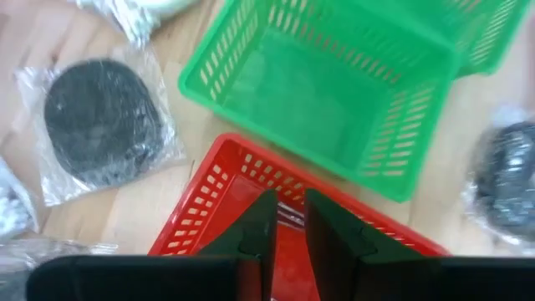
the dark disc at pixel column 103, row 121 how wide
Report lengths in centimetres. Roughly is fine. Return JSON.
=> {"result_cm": 7}
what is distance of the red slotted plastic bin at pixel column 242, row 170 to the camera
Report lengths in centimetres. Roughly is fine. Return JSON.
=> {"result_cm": 20}
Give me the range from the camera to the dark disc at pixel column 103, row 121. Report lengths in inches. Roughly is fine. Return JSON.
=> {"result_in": 8}
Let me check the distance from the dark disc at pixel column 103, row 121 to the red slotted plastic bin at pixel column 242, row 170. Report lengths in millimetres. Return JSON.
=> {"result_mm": 105}
